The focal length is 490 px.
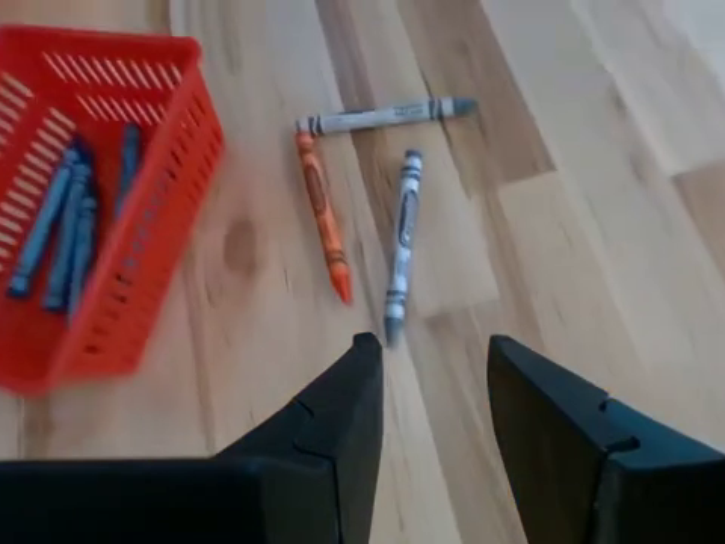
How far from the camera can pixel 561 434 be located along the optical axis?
0.068 m

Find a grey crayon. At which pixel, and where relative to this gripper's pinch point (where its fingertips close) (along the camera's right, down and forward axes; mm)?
(401, 241), offset (-1, -32, 109)

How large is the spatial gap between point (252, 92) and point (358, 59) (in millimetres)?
61

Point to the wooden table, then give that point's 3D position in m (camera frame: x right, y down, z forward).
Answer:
(629, 227), at (0.116, -0.019, 0.205)

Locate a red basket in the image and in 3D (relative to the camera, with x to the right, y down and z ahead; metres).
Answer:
(145, 287), at (-0.093, 0.007, 0.217)

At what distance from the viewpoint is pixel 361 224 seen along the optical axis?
0.758 feet

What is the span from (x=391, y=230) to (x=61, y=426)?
172 mm

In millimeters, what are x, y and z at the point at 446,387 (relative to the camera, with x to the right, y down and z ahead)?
(35, 47, 198)

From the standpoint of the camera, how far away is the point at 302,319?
22.0 cm

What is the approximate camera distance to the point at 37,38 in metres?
0.236

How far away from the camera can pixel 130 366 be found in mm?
220

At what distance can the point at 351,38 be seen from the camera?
0.272 m

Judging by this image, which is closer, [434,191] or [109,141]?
[434,191]

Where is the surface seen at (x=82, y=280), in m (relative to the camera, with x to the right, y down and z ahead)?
(-0.133, 0.004, 0.241)

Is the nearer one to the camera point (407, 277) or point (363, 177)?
point (407, 277)

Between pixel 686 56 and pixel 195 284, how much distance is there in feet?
0.862

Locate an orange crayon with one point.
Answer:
[322, 215]

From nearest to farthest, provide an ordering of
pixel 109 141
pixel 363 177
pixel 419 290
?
pixel 419 290, pixel 363 177, pixel 109 141

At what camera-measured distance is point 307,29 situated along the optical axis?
0.923 feet

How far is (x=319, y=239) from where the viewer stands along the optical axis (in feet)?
0.763

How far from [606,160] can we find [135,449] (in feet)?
0.805
